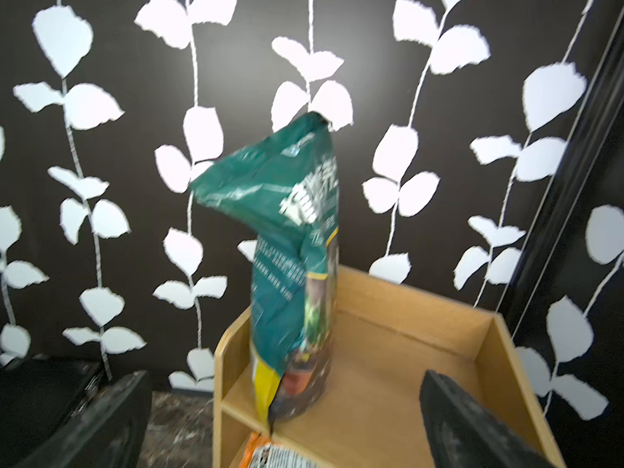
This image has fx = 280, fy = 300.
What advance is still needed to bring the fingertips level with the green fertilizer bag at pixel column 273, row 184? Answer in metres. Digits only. 0.15
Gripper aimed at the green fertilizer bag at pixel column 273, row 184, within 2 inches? Yes.
